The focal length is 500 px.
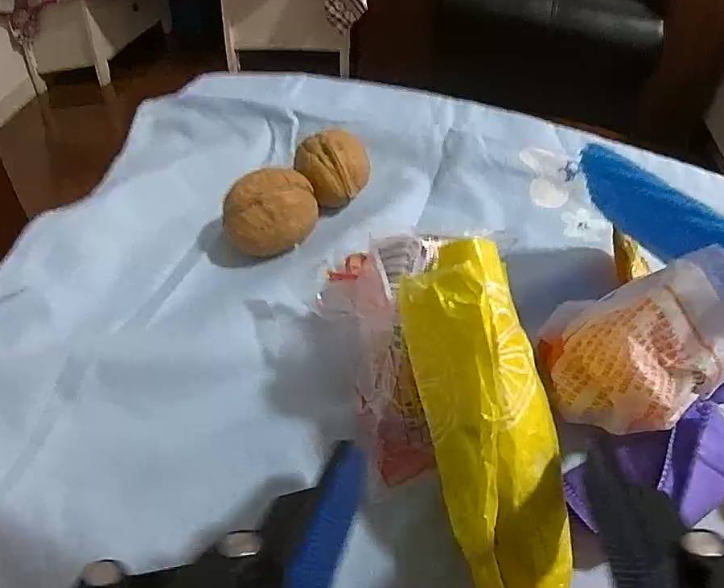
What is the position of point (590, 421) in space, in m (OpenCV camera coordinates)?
(0.066, 0.037, 0.130)

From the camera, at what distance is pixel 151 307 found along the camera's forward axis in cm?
18.7

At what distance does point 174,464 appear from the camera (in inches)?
5.86

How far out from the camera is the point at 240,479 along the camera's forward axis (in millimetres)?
146

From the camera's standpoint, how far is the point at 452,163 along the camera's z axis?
0.228 metres

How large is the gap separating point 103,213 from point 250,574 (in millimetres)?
193

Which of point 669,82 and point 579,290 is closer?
point 579,290

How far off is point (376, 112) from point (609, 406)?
0.189 metres

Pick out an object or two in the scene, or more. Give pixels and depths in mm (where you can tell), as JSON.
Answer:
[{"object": "blue foam net", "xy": [697, 234]}, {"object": "purple bag", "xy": [721, 443], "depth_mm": 115}, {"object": "long yellow plastic bag", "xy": [487, 427], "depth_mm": 108}, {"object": "orange-and-white wrapper", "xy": [640, 347], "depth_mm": 112}, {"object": "clear printed wrapper", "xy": [383, 371]}, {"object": "light blue cloth", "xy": [109, 371], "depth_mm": 168}]

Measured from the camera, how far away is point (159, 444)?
6.02 inches

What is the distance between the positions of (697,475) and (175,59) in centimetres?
179.4

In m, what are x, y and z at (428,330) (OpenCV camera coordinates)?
(0.016, 0.009, 0.116)

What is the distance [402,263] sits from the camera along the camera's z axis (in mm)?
159

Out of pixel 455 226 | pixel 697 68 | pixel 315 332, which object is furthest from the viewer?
pixel 697 68

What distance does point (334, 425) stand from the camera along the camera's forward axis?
0.156 m

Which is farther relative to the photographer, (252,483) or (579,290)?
(579,290)

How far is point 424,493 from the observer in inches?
5.55

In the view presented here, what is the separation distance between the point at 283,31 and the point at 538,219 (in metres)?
1.276
